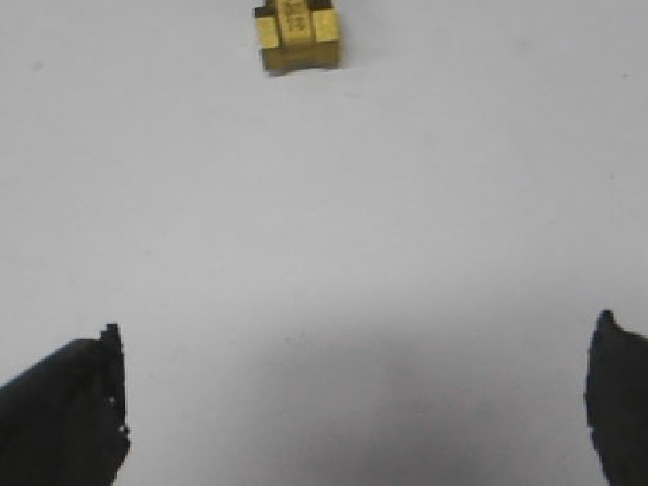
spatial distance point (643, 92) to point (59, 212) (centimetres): 25.6
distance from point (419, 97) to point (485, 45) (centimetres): 3.9
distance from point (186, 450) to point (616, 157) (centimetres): 21.7
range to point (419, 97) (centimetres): 30.0
